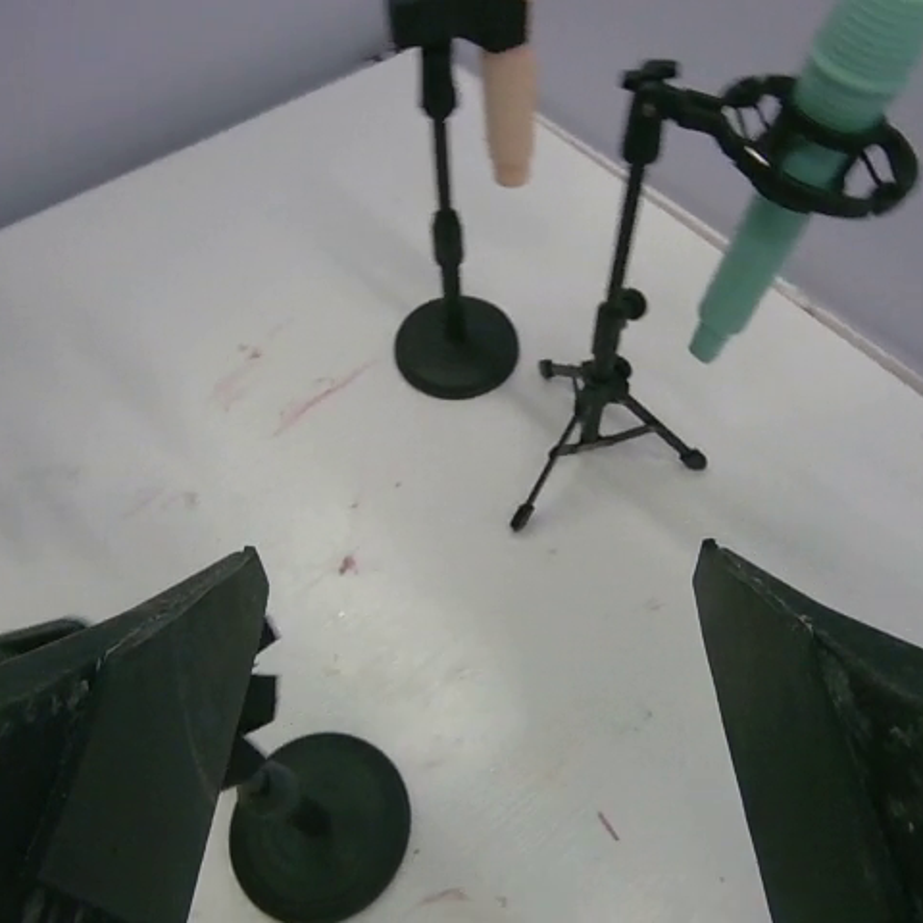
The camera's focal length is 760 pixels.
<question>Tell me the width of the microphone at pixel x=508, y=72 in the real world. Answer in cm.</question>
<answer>3.0</answer>
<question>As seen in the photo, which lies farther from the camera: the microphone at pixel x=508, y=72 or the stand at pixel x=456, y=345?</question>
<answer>stand</answer>
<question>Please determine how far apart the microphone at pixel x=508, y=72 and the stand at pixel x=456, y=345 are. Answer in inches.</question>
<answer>9.9</answer>
